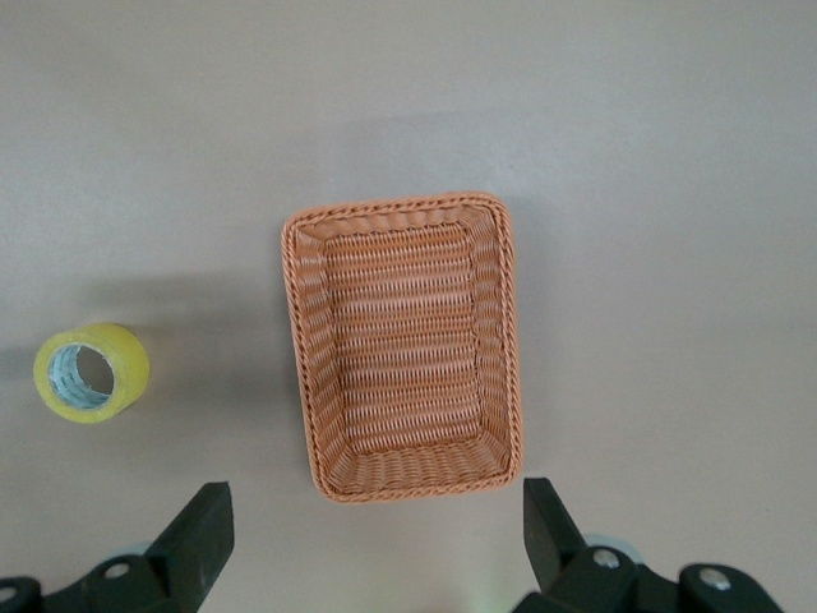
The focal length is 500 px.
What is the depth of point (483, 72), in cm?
55.5
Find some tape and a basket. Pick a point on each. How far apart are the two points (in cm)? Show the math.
Tape: pixel (67, 392), depth ≈ 58.1 cm
Basket: pixel (401, 284), depth ≈ 59.4 cm
Offset across the image ≈ 41.8 cm
Depth offset = 59.4 − 58.1 = 1.3 cm
Distance = √(offset across the image² + depth offset²) = √(41.8² + 1.3²) = 41.8 cm
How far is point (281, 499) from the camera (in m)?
0.642
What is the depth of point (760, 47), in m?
0.553
